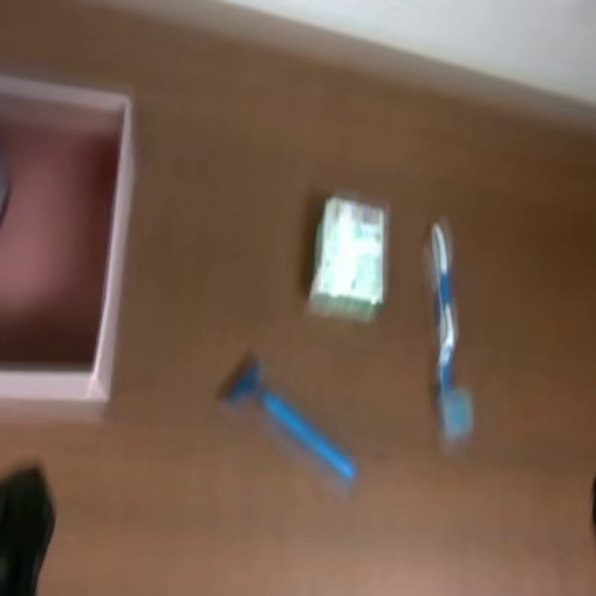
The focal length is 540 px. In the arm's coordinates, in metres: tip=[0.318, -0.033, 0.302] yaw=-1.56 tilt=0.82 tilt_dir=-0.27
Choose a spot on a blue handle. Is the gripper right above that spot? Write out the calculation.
Blue handle: at (287, 416)
Going straight down, the gripper lands at: (188, 490)
Offset right in the image ≈ 0.067 m
Offset up in the image ≈ 0.052 m
Image right, in the arm's axes = (cos(yaw), sin(yaw)) = (cos(-1.56), sin(-1.56)) = (0.011, -1.000)
Image up, in the arm's axes = (-sin(yaw), cos(yaw)) = (1.000, 0.011)
Move = offset right × image right + offset up × image up = 0.067 × (0.011, -1.000) + 0.052 × (1.000, 0.011) = (0.053, -0.066) m
Goal = tip + move = (0.318, -0.033) + (0.053, -0.066) = (0.371, -0.099) m
Length of the move = √(0.053² + (-0.066)²) = 0.085 m
Lined up (within 0.02 m)? 0.085 ≥ 0.02, so no
